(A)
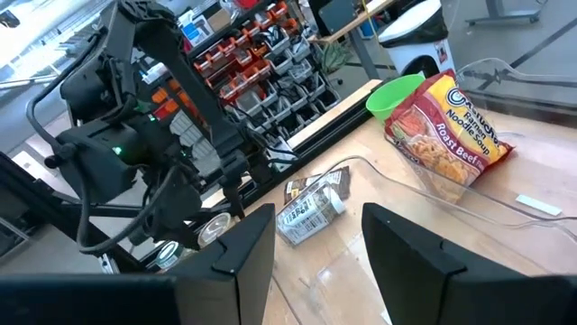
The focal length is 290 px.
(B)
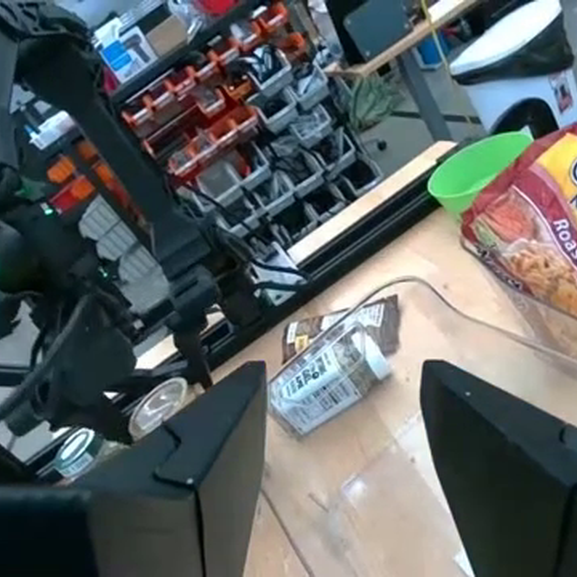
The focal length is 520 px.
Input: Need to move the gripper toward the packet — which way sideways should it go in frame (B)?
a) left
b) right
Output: b
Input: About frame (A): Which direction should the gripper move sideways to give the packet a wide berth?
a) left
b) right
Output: a
